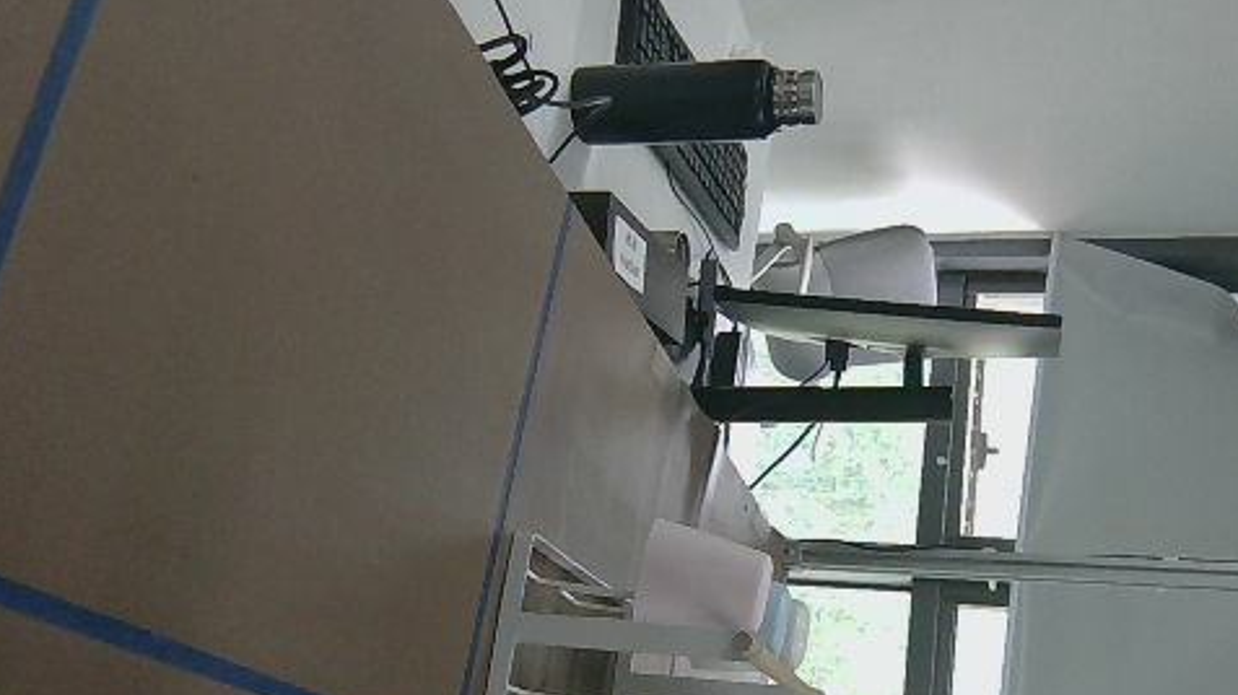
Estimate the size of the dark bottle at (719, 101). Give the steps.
Real size ≈ 22.7 cm
Opposite edges: (572, 107), (818, 97)
Size in the image = √((818 - 572)² + (107 - 97)²) = 246 px
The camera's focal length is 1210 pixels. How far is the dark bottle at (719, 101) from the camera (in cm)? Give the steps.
Distance = focal length × real size / size in the image = 1210 × 22.7 / 246 = 111.7 cm
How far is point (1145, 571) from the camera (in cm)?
149.8
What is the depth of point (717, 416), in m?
1.382
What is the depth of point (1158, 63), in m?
2.421
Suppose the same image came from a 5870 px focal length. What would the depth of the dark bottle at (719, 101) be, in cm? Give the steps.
Distance = focal length × real size / size in the image = 5870 × 22.7 / 246 = 541.7 cm
